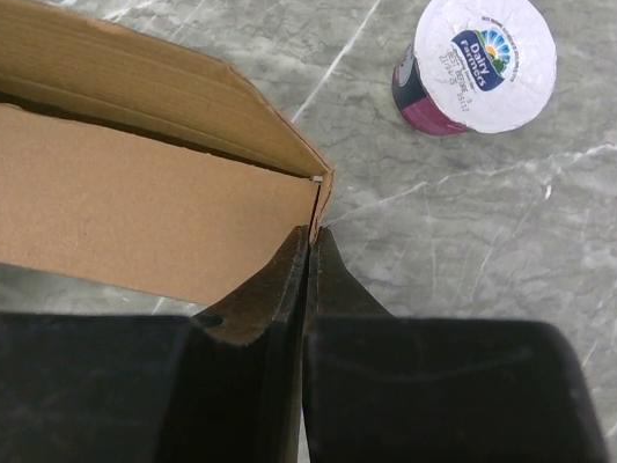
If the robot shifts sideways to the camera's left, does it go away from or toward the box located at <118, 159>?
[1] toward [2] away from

[1] toward

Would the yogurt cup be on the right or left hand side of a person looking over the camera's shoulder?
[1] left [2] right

[2] right

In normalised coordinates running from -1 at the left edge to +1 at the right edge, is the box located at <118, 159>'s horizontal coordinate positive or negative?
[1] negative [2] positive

[1] negative

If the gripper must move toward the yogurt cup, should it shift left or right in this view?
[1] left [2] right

[2] right

